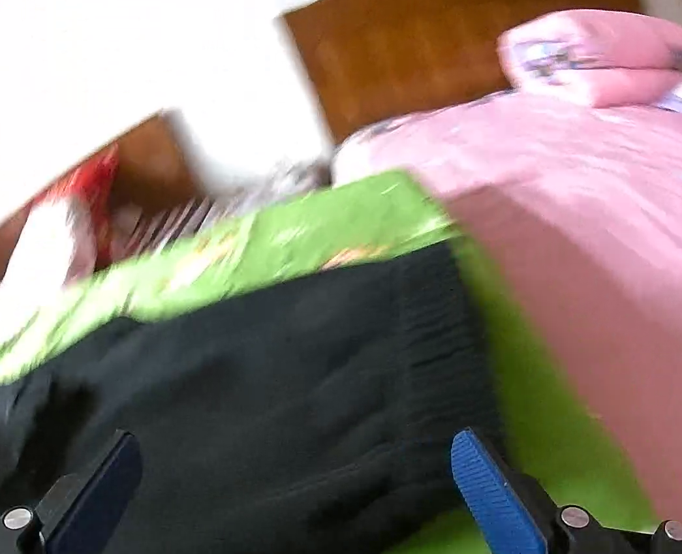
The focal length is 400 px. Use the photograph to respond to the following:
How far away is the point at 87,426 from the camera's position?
10.83 inches

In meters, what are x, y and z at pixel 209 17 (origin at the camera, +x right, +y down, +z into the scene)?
(-0.514, -1.128, 1.383)

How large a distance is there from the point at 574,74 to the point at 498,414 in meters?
1.260

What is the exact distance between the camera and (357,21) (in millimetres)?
1361

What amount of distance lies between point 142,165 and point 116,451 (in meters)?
1.847

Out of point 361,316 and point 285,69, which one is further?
point 285,69

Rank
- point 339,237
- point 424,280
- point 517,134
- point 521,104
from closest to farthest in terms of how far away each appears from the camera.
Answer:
point 424,280
point 339,237
point 517,134
point 521,104

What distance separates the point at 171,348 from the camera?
32.6 cm

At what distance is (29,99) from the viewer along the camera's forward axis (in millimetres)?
1395

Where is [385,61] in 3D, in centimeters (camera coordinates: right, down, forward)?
(19.1, -85.0, 140.9)

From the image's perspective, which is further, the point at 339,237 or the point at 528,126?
the point at 528,126

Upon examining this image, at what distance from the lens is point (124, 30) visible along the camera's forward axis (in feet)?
4.408

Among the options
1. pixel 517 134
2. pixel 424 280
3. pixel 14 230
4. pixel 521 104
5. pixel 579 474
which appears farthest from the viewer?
pixel 14 230

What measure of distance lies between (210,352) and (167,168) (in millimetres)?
1620

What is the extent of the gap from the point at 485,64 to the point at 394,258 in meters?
1.507

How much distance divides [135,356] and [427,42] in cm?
155.2

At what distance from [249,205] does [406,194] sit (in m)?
1.071

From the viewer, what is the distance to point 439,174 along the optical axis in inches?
31.76

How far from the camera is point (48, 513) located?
0.183 ft

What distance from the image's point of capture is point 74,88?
4.684 ft

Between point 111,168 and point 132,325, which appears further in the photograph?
point 111,168

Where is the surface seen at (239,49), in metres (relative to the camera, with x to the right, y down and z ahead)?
(-0.396, -0.983, 1.473)

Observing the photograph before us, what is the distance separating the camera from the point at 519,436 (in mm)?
182
